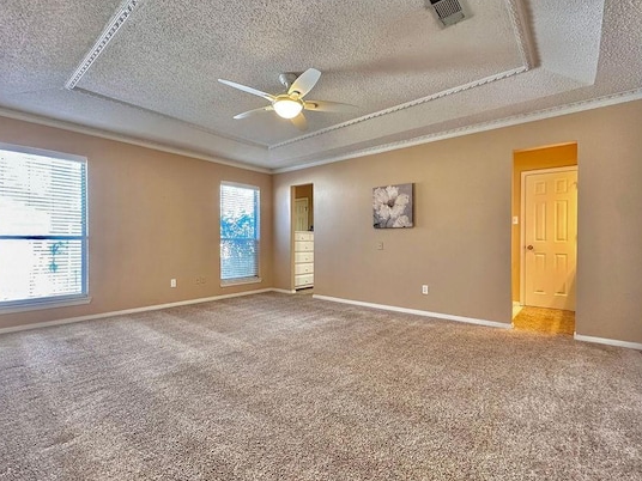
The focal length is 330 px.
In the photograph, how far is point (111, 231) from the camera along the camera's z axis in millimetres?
4488

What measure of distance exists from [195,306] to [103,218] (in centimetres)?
179

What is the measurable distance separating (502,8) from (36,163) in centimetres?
487

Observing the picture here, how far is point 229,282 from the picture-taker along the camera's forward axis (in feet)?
19.7

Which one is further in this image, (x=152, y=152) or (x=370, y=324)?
(x=152, y=152)

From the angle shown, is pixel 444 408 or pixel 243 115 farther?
pixel 243 115

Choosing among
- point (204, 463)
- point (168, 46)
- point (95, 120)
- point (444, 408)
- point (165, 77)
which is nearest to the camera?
point (204, 463)

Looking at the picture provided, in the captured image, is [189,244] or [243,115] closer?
[243,115]

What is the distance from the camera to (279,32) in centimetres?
249

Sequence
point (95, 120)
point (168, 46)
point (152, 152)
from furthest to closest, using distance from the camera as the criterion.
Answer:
point (152, 152), point (95, 120), point (168, 46)

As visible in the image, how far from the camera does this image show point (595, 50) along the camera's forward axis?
103 inches

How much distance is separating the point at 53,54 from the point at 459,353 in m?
4.30

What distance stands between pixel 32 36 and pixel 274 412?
3.19 m

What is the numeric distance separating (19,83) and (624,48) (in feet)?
16.7

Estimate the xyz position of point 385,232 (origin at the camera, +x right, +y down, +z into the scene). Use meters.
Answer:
(0.97, -0.11, 5.08)

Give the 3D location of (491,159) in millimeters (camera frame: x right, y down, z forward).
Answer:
(2074, -974, 4139)

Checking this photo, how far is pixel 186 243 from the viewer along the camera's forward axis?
17.5ft

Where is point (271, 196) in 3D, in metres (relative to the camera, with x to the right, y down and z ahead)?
(-1.02, -0.88, 6.79)

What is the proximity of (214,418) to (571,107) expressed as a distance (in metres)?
4.40

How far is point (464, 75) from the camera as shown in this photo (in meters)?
3.20

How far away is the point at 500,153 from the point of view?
4.08 meters

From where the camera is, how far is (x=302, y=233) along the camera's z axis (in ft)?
22.6

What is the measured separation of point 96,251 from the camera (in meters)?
4.34
